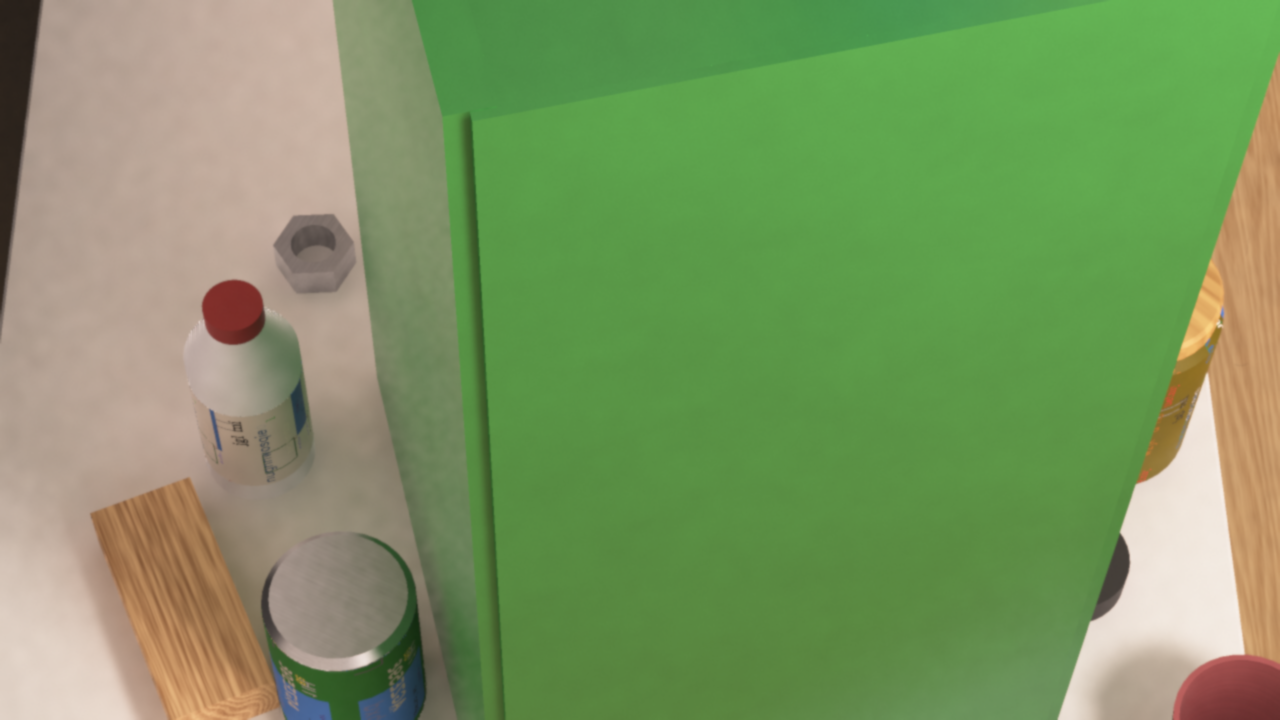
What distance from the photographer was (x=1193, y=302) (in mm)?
1090

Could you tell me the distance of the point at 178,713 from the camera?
142.8cm

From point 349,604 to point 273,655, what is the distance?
48 millimetres

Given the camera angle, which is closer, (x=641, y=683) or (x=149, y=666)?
(x=641, y=683)

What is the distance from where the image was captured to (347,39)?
1243mm

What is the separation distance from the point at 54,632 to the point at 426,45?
680mm

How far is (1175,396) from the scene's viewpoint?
1.460 metres

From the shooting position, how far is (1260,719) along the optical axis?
141.6cm

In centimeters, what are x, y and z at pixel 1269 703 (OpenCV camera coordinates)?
(30.5, 16.7, 140.4)

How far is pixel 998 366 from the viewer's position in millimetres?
1087

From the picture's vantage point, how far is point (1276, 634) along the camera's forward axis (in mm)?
2332

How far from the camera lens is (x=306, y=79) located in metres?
1.672

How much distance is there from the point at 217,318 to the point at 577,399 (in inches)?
16.78

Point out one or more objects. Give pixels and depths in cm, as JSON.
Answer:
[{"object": "nut", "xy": [309, 236], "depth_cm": 160.3}, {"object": "block", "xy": [184, 606], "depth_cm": 145.8}]

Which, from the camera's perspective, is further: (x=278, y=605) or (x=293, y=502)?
(x=293, y=502)

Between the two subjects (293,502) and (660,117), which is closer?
(660,117)

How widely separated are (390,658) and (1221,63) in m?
0.574

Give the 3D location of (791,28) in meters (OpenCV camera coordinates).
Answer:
(0.047, -0.103, 0.897)
